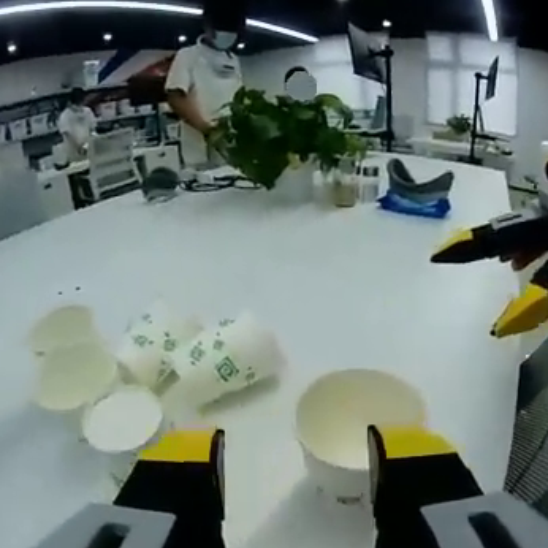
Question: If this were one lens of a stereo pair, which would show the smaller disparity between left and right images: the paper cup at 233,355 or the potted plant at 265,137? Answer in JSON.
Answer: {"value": "the potted plant"}

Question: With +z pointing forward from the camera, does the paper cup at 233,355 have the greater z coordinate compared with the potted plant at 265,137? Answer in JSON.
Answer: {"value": "no"}

